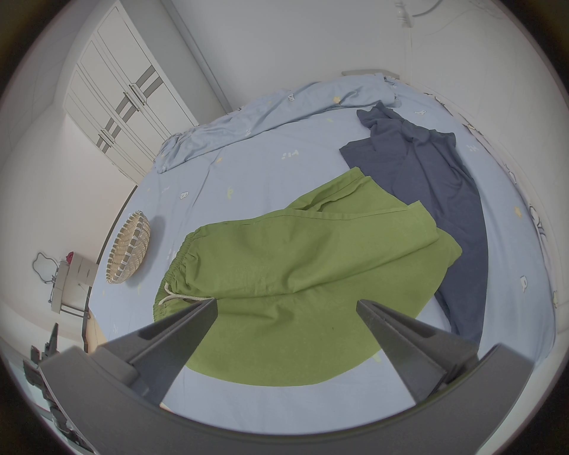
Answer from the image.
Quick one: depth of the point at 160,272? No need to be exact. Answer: 34 centimetres
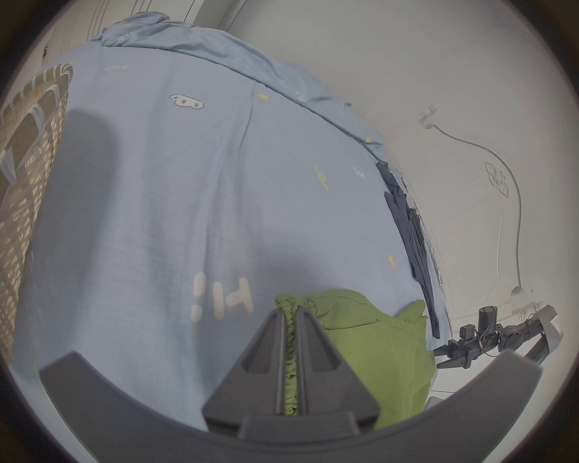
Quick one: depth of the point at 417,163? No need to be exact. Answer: 81 centimetres
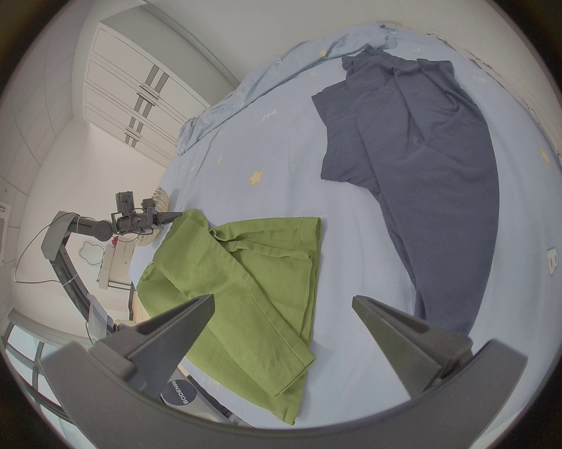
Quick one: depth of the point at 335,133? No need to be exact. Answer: 22 centimetres
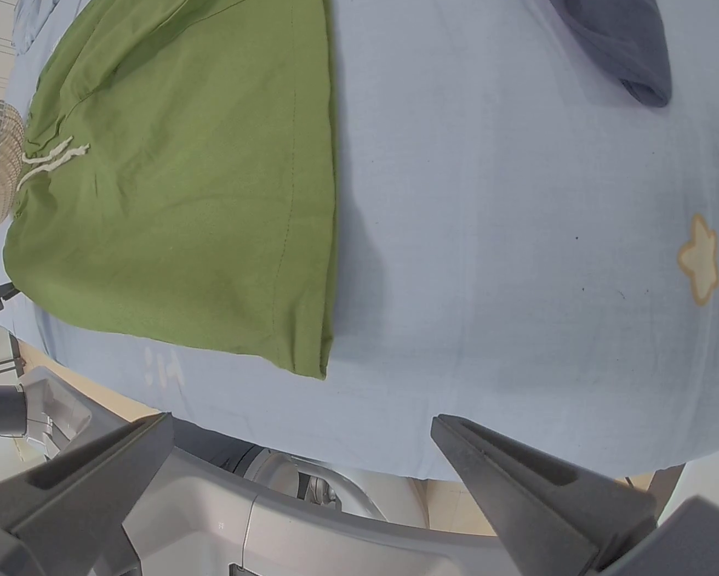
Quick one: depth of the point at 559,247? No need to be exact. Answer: 10 centimetres
